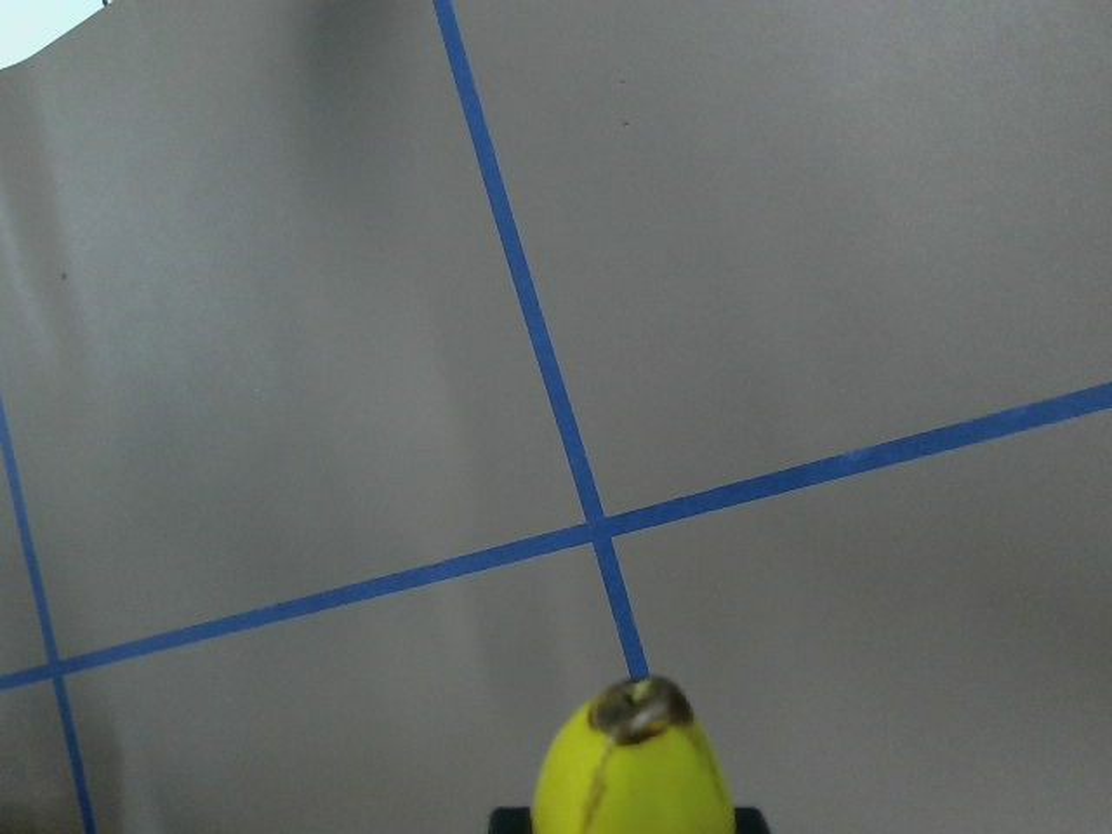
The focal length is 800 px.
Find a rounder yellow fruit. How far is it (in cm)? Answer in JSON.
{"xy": [631, 768], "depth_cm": 12.7}
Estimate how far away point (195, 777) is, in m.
0.493
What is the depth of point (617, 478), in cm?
39.5
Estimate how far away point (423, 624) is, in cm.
43.5
